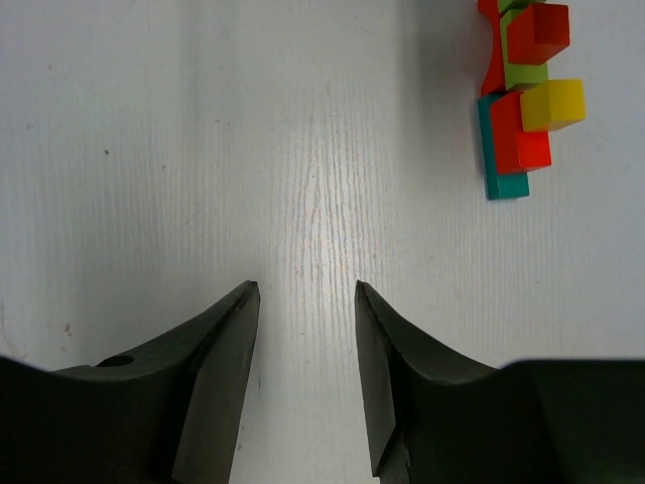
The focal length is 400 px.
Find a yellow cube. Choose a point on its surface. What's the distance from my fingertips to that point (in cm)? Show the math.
Where the fingertips would meet: pixel (306, 292), depth ≈ 14.9 cm
Yellow cube: pixel (554, 105), depth ≈ 23.1 cm
Forward = object depth - fingertip depth = 23.1 - 14.9 = 8.2 cm
Right of the fingertips ≈ 14.4 cm
Down from the fingertips ≈ -10.1 cm
Distance = sqrt(forward^2 + right^2 + down^2) = sqrt(8.2^2 + 14.4^2 + (-10.1)^2) = 19.4 cm
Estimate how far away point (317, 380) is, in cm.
26.1
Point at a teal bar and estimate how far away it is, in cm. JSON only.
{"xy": [502, 187], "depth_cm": 27.9}
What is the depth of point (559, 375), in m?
0.034
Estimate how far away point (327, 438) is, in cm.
26.1
